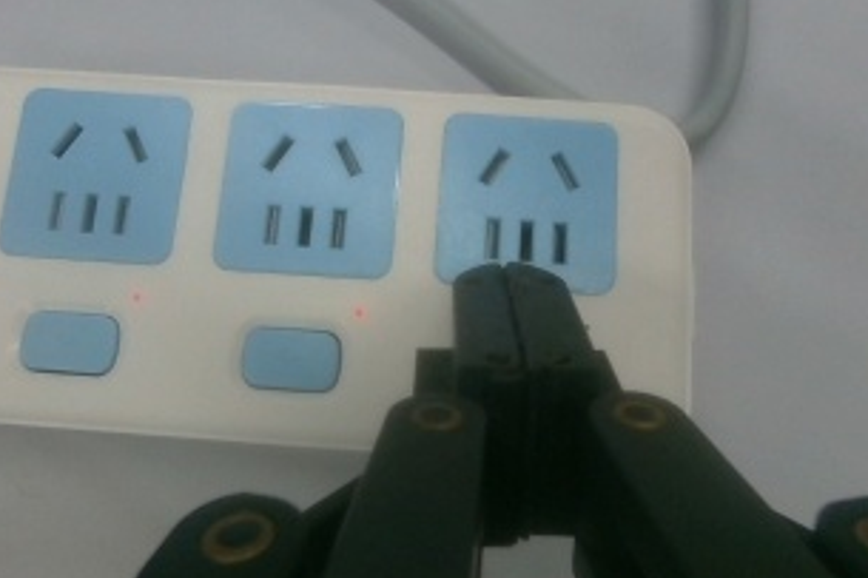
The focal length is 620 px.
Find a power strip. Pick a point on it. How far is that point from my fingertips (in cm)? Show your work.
Where the fingertips would meet: at (497, 309), depth ≈ 11.2 cm
Power strip: at (157, 254), depth ≈ 11.9 cm
Forward = object depth - fingertip depth = 11.9 - 11.2 = 0.7 cm
Right of the fingertips ≈ -6.5 cm
Down from the fingertips ≈ -1.0 cm
Distance = √(forward² + right² + down²) = √(0.7² + (-6.5)² + (-1.0)²) = 6.6 cm
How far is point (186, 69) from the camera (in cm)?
15.7
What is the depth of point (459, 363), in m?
0.078
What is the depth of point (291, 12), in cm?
16.0
